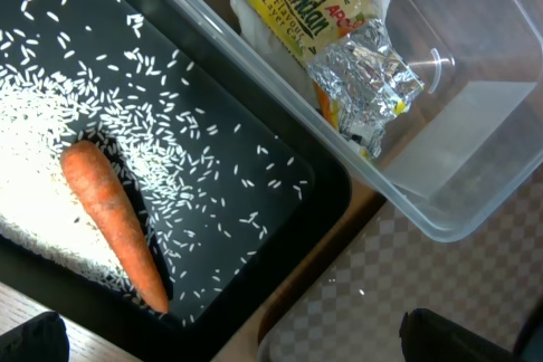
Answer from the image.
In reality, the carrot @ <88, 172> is 2.4 cm wide.
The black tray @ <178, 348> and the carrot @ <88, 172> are 14.9 cm apart.
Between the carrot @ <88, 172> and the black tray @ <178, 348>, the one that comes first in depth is the carrot.
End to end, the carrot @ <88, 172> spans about 13.3 cm.
